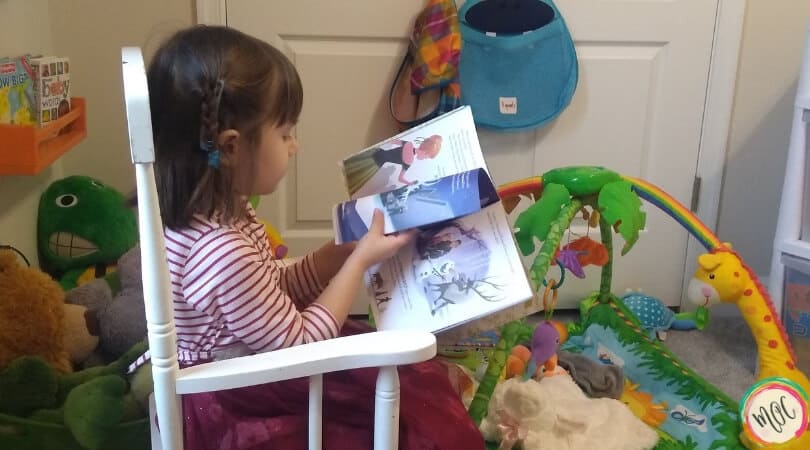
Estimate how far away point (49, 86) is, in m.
1.395
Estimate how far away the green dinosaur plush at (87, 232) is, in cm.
156.2
